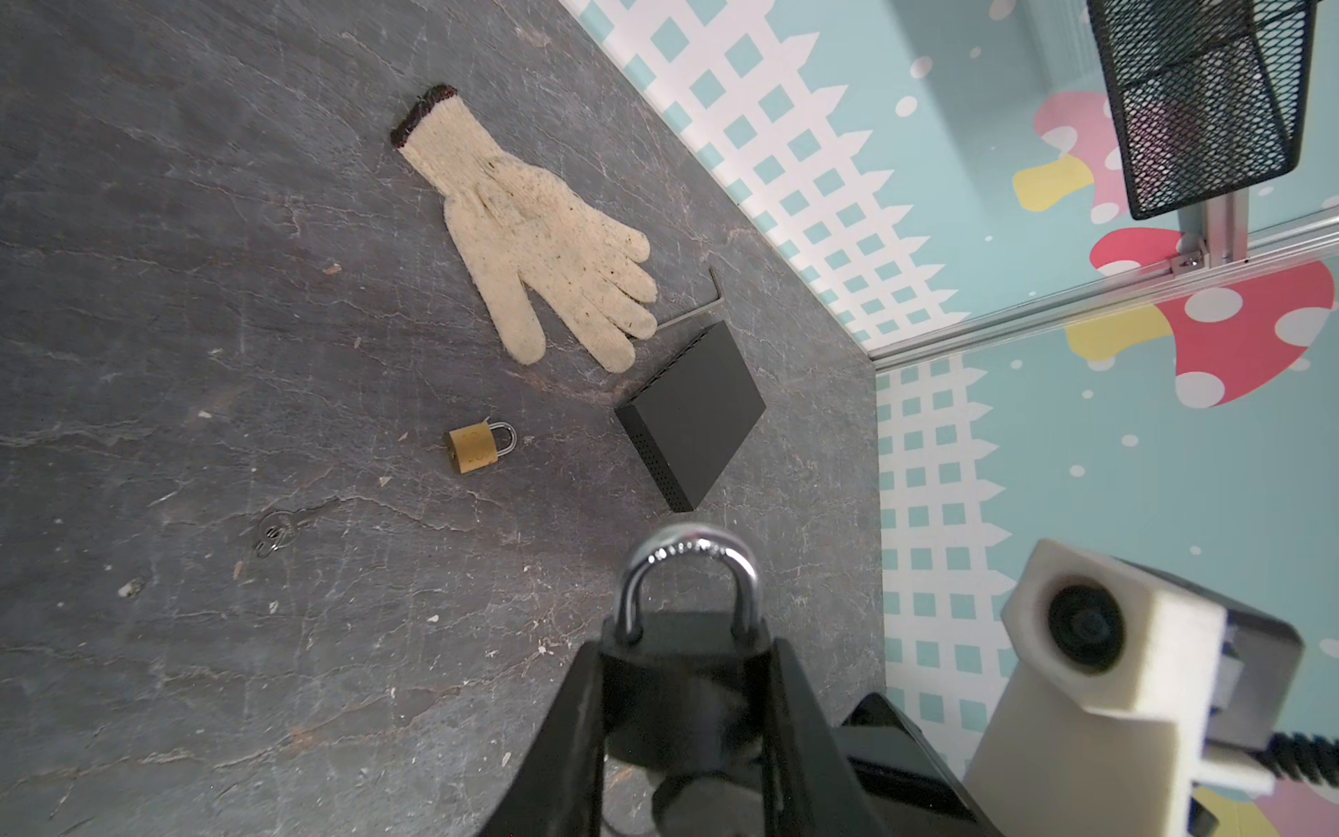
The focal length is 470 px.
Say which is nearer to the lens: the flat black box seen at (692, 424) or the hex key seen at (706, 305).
The flat black box
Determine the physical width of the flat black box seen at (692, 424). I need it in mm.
107 millimeters
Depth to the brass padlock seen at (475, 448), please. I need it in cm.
28.2 centimeters
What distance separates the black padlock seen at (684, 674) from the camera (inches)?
3.1 inches
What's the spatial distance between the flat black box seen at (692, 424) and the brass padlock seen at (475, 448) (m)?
0.185 meters
